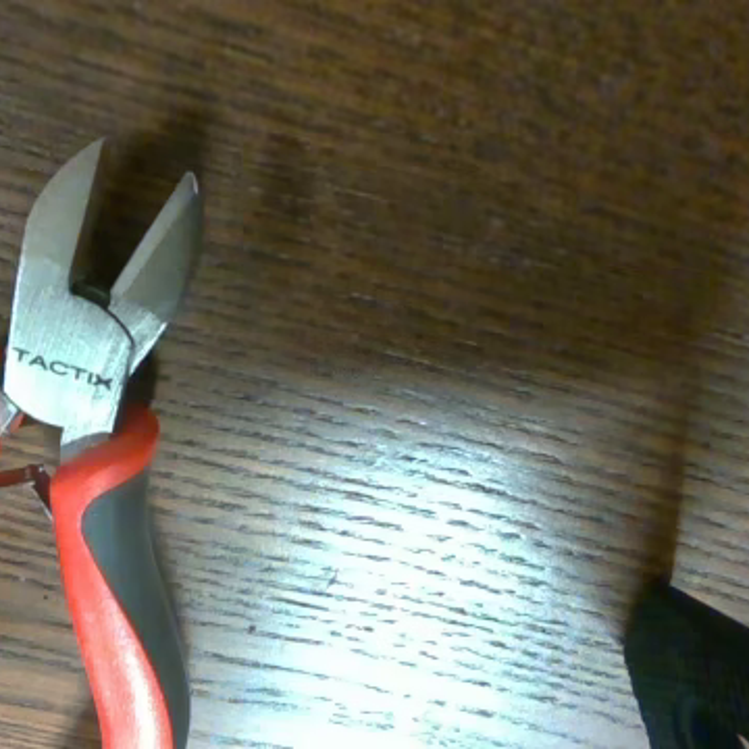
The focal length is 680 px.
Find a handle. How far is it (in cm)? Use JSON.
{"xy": [117, 600], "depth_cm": 8.1}
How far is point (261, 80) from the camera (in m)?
0.067
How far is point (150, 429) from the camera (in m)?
0.077
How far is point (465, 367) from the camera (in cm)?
8.0
